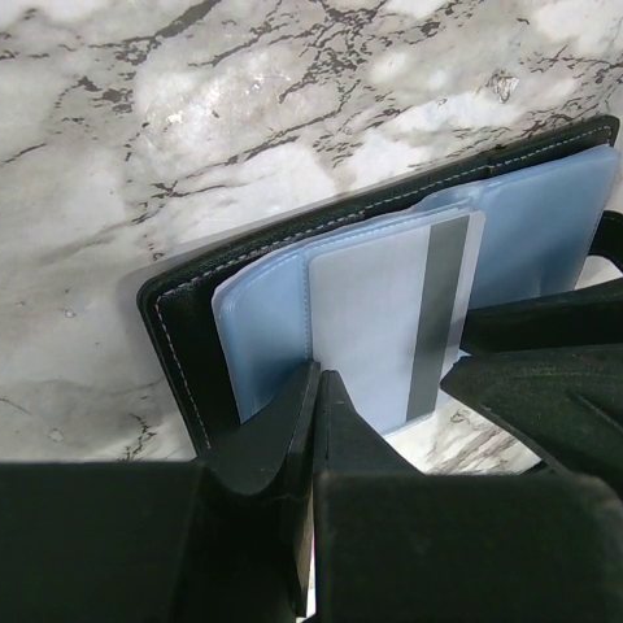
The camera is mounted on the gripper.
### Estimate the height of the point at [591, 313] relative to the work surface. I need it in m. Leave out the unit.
0.037

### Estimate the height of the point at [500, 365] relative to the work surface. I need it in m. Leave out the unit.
0.035

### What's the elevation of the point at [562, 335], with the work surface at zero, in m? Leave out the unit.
0.033

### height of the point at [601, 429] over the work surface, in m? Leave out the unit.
0.062

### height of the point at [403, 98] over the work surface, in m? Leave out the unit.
0.000

